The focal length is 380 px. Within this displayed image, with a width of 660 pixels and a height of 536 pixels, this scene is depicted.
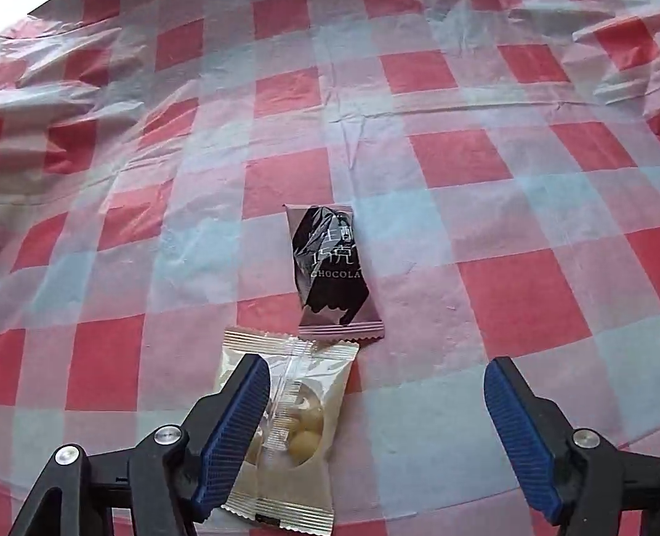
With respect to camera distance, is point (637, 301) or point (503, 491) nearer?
point (503, 491)

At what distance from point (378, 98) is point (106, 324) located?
249 millimetres

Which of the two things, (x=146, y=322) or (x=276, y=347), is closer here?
(x=276, y=347)

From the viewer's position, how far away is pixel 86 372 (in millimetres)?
180

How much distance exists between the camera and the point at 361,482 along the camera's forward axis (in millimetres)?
135

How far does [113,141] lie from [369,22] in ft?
0.89

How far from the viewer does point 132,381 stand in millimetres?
174

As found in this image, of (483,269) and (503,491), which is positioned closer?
(503,491)

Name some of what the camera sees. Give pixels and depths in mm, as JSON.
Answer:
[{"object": "red checked tablecloth", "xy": [505, 157], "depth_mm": 225}]

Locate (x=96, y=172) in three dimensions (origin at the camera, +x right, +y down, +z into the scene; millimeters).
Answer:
(-214, -84, 289)

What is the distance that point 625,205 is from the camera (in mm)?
188

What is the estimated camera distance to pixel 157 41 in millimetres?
333

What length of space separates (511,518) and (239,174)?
24.9cm

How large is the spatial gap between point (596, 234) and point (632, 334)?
0.213 ft

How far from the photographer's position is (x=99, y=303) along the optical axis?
20.5 centimetres

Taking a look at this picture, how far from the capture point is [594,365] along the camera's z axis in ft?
0.46

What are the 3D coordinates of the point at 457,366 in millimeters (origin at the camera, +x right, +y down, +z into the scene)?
(55, 43, 155)

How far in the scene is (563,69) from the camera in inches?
10.51
